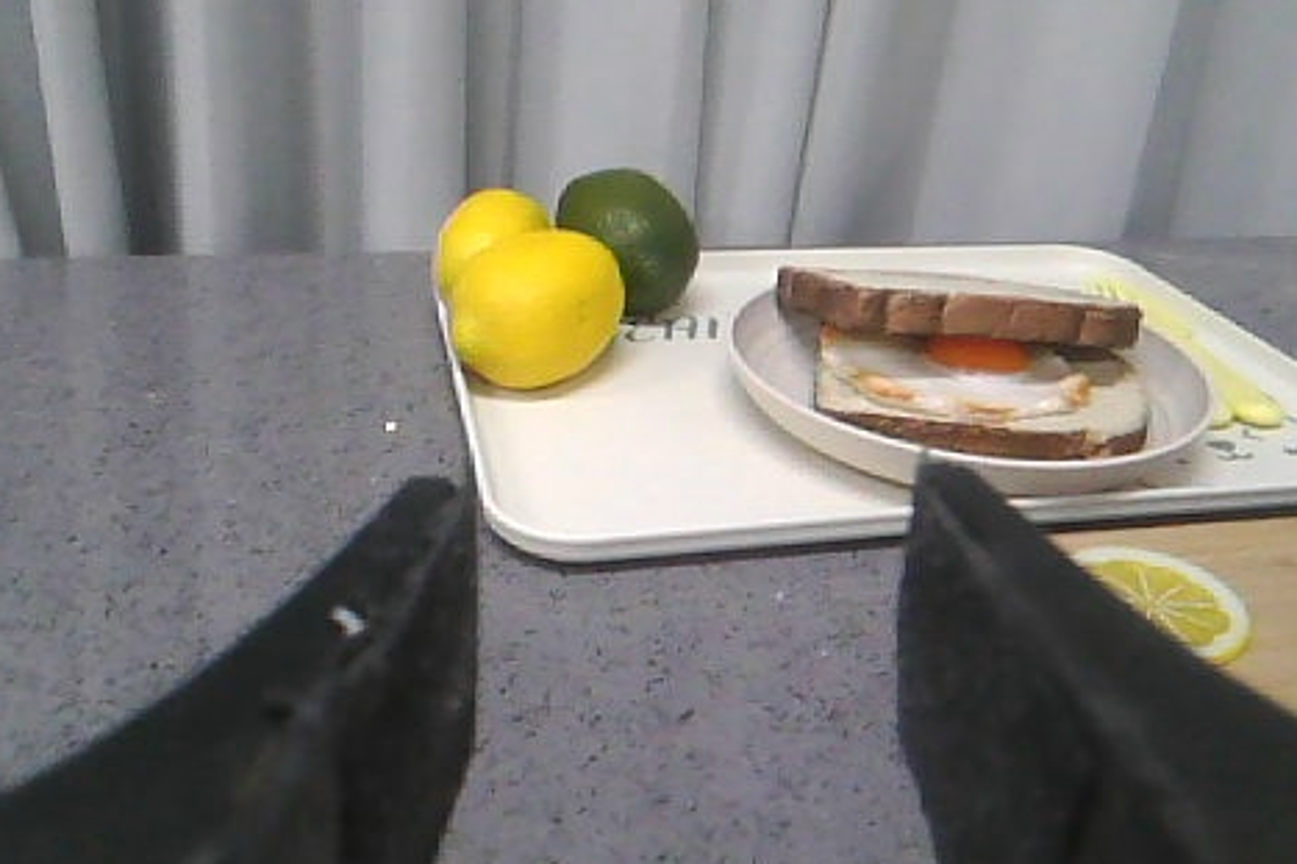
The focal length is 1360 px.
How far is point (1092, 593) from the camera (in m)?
0.09
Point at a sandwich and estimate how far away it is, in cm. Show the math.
Position in the image: (948, 362)
Endpoints: (819, 347), (1142, 385)
Size in pixels = √((1142 − 819)² + (385 − 347)²) = 325 px
Real size ≈ 13.4 cm
Distance from the camera = focal length × real size / size in pixels = 1360 × 13.4 / 325 = 56.1 cm
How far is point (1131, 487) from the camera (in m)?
0.52
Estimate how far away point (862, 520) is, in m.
0.47
